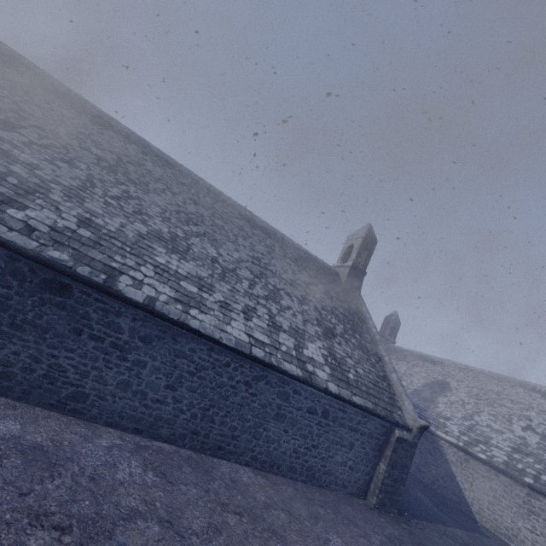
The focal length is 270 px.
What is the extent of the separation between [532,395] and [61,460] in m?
26.5

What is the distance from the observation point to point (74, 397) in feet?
20.3

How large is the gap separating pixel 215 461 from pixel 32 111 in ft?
41.1

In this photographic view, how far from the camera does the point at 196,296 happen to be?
798 centimetres

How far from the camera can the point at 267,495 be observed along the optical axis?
22.7 ft

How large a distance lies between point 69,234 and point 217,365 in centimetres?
499

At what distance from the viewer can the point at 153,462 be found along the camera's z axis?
6.00m

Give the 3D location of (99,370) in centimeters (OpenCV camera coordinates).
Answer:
(-407, 229, 640)

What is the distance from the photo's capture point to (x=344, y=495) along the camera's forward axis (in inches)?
362

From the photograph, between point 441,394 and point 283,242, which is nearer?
point 283,242

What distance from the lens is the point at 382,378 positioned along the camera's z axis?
38.1 ft

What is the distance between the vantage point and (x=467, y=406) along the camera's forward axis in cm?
1908

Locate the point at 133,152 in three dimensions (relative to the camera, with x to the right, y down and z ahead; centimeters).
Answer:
(-595, -515, 1165)

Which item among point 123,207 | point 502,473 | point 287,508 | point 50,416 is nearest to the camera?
point 50,416

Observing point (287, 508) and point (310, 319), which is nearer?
point (287, 508)

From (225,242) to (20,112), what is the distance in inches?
302

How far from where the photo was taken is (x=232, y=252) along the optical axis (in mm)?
10844

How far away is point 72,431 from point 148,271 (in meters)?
3.85

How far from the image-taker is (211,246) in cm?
1015

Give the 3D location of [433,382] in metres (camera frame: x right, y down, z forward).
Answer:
(13.32, 9.08, 22.61)

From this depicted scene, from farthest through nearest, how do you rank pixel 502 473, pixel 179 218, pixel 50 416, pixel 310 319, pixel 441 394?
1. pixel 441 394
2. pixel 502 473
3. pixel 310 319
4. pixel 179 218
5. pixel 50 416

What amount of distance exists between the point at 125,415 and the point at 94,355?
5.43 ft

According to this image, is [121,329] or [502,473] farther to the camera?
[502,473]
